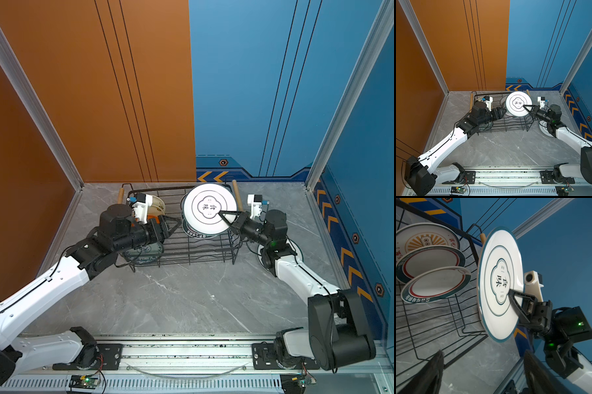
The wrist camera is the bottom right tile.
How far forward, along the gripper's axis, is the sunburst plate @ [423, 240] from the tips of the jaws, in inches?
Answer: Approx. 9.3 in
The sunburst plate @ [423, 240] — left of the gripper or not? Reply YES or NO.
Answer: YES
